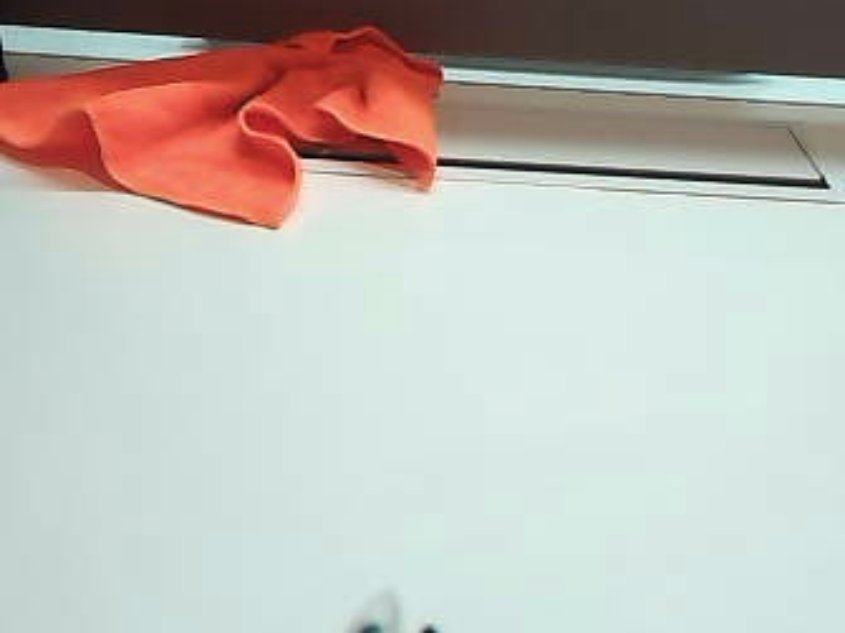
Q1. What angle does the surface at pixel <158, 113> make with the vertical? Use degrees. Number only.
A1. 49

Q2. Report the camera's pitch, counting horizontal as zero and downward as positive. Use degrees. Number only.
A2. 31

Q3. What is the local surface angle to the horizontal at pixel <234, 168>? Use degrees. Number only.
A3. 13

